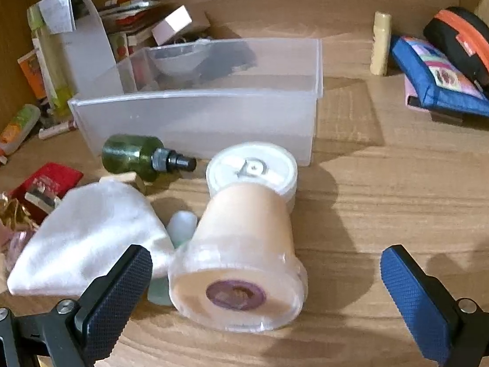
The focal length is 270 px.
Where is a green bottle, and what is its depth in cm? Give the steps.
Pixel: (137, 152)
Endpoints: (143, 180), (154, 136)
Size in pixels = √((154 − 143)² + (180 − 136)²) = 45 px
True size ≈ 4.0 cm
Distance = focal length × true size / size in pixels = 270 × 4.0 / 45 = 24.0 cm
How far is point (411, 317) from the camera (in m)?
0.075
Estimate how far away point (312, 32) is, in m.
0.403
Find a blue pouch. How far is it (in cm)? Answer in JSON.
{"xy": [442, 80], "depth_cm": 24.9}
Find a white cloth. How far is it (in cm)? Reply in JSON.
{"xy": [89, 238], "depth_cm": 13.6}
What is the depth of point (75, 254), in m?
0.125
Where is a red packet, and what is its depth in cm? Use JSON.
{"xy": [49, 181], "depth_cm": 20.0}
